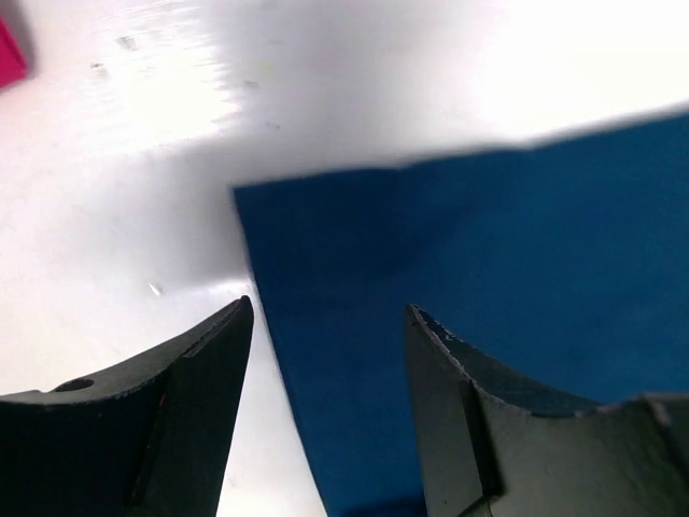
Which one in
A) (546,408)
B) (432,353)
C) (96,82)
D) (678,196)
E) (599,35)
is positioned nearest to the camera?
(546,408)

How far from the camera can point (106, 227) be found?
0.517ft

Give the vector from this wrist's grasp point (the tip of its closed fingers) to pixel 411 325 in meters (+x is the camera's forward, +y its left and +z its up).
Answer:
(-0.017, -0.027, -0.002)

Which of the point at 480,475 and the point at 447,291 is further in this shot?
the point at 447,291

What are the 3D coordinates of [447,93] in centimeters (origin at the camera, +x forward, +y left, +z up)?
(15.9, -4.0, 6.4)

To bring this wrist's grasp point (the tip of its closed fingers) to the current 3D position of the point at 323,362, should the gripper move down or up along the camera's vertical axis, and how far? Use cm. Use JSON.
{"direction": "down", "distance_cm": 2.9}

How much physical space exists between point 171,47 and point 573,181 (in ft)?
0.54

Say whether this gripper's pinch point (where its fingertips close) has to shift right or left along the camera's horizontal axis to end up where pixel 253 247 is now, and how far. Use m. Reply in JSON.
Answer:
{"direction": "left", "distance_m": 0.030}

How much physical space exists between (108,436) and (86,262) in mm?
122

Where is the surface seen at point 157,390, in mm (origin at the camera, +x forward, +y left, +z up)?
(76, 34, -24)

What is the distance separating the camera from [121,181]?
0.500 feet

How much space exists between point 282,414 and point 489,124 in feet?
0.53

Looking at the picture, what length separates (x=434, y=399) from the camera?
0.10m

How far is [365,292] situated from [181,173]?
3.45 inches

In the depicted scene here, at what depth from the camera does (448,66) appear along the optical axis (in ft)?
0.51

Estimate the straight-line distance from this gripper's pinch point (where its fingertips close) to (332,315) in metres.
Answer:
0.04

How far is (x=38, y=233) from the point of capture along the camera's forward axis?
15.4cm

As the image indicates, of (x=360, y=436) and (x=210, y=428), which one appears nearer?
(x=210, y=428)

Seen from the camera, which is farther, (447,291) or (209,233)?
(447,291)

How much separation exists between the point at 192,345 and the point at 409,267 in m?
0.11

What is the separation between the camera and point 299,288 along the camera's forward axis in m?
0.18

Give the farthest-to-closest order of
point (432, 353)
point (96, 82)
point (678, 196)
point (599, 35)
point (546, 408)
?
point (678, 196) → point (599, 35) → point (96, 82) → point (432, 353) → point (546, 408)

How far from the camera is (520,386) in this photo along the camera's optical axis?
0.257ft

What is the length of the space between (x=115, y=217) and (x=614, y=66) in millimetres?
203

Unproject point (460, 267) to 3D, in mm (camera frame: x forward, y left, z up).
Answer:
(185, -51, -3)

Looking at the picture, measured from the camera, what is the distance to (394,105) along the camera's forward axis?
6.22 inches

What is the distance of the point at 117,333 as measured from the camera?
0.17 meters
